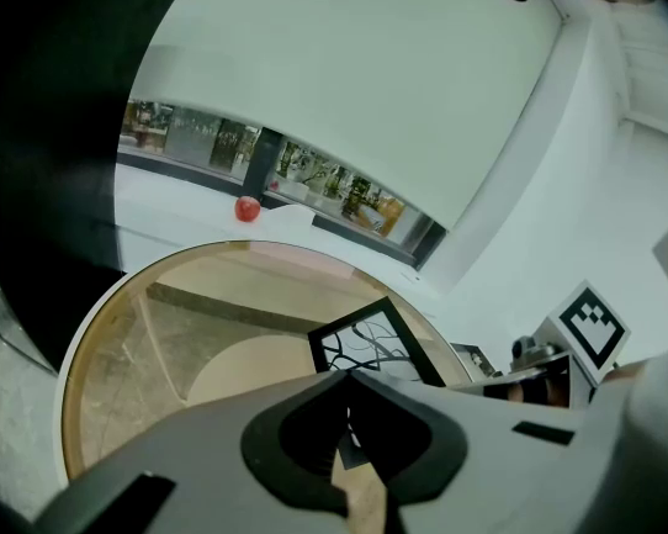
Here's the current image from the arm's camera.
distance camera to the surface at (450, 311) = 0.86 m.
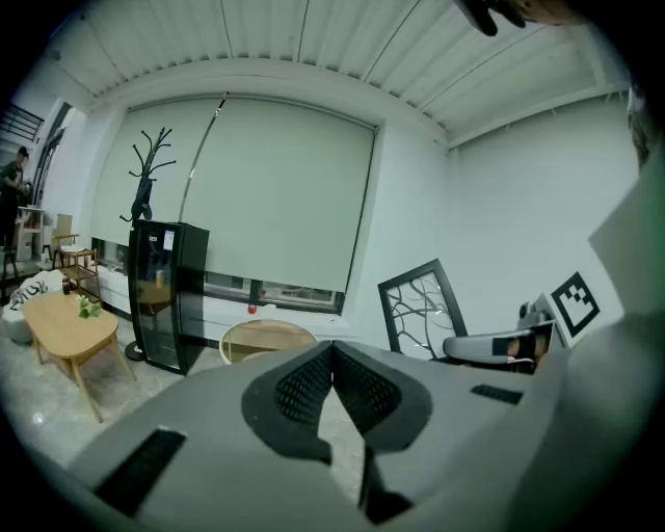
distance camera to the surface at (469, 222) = 1.38 m.
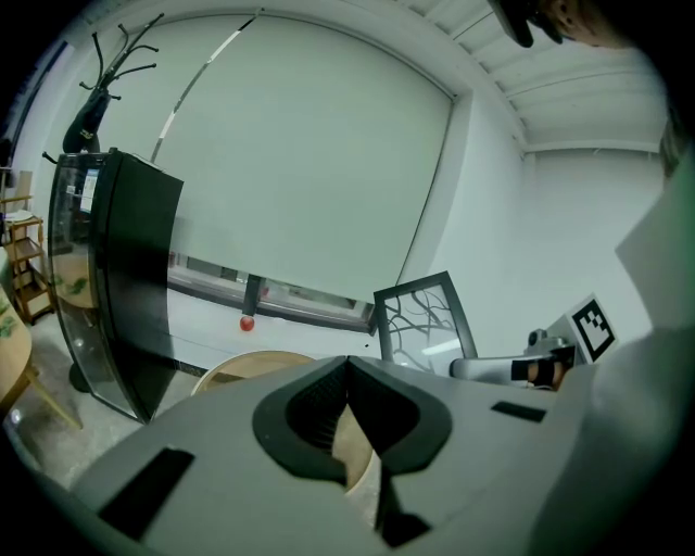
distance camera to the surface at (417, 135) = 0.87 m.
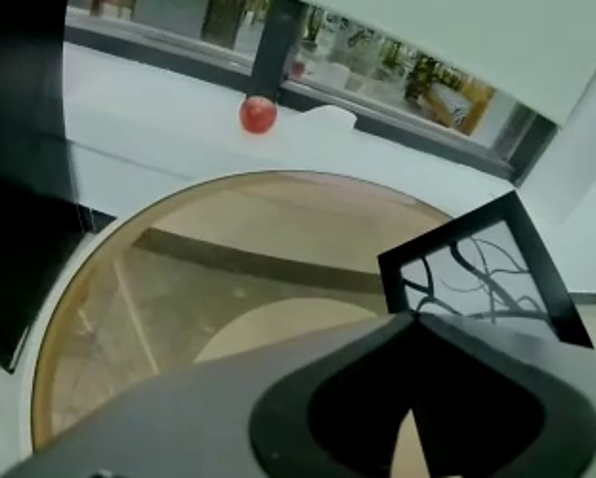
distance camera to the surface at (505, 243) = 0.14 m.
